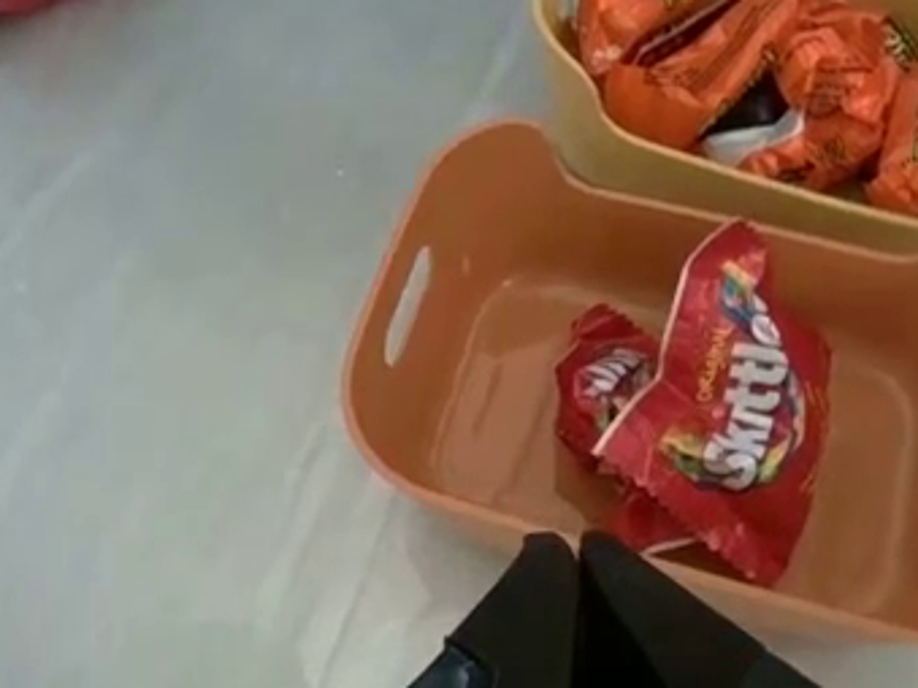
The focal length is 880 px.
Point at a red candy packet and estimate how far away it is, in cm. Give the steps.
Location: (713, 440)
Edge pixels: (660, 359), (822, 440)
Size in the image = sqrt((822 - 660)^2 + (440 - 359)^2) = 181 px
Actual size ≈ 4.5 cm
Depth = focal length * actual size / size in the image = 880 * 4.5 / 181 = 21.9 cm
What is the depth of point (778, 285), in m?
0.236
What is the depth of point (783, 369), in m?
0.207
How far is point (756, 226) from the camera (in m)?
0.225
